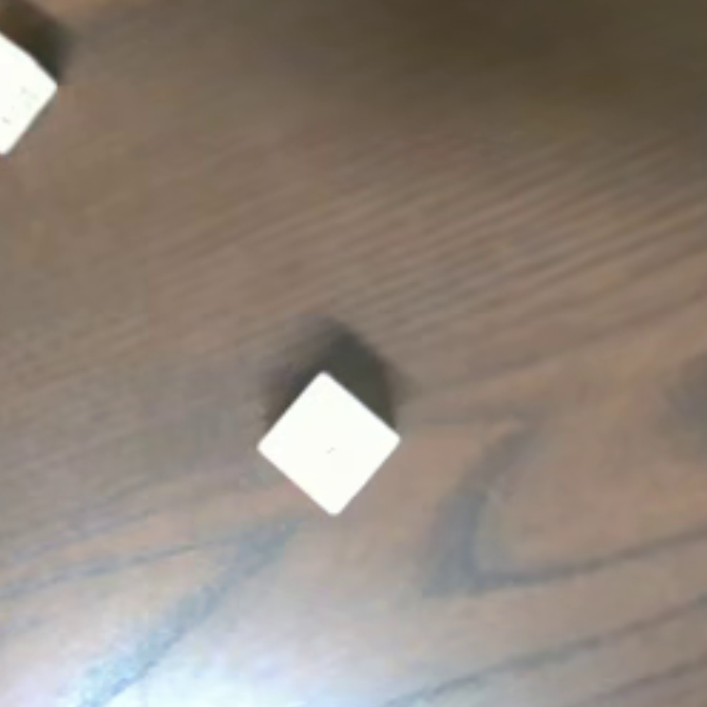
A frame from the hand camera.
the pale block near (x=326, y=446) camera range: 270 millimetres.
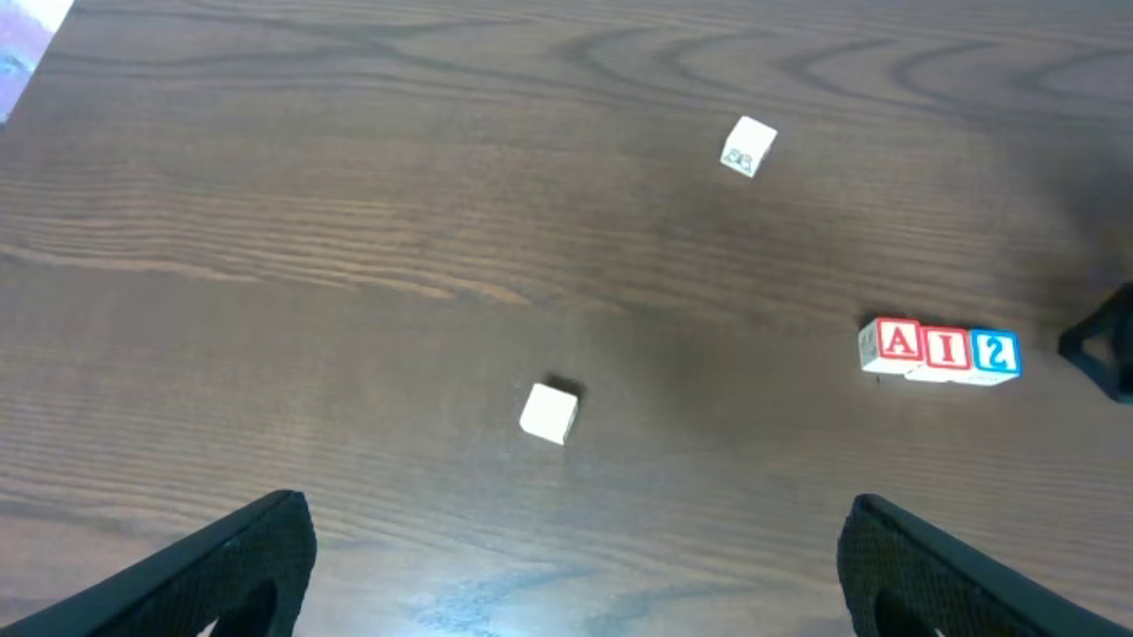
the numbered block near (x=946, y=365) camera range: 381 millimetres.
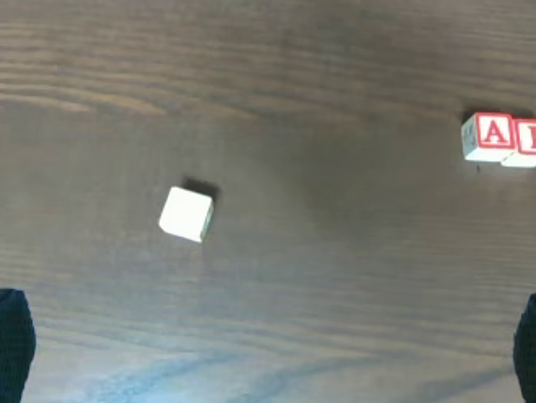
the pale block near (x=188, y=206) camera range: 383 millimetres.
